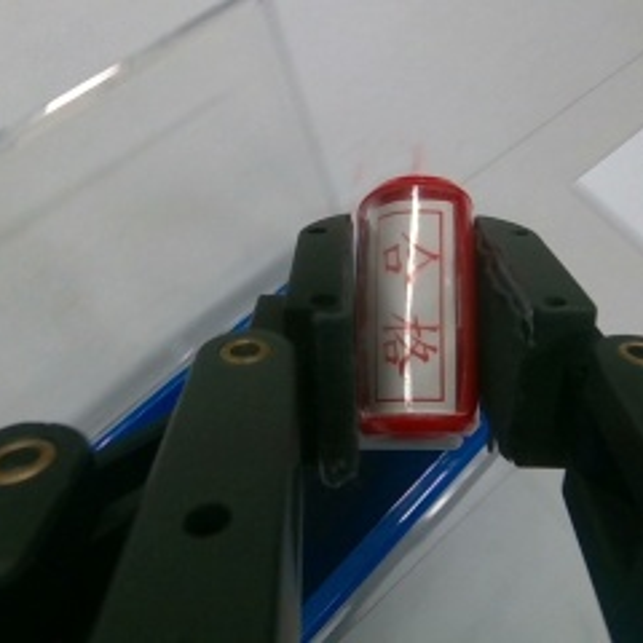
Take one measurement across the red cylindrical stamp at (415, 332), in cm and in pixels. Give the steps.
Actual span ≈ 4.7 cm
Edge pixels: (413, 177), (418, 437)
Span in pixels = √((418 − 413)² + (437 − 177)²) = 260 px
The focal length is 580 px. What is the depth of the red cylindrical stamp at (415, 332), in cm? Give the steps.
Distance = focal length × actual span / span in pixels = 580 × 4.7 / 260 = 10.5 cm
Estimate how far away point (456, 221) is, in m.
0.108
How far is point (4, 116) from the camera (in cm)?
23.5
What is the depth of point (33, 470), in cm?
6.0
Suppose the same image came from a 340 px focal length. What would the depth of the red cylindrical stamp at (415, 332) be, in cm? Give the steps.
Distance = focal length × actual span / span in pixels = 340 × 4.7 / 260 = 6.1 cm
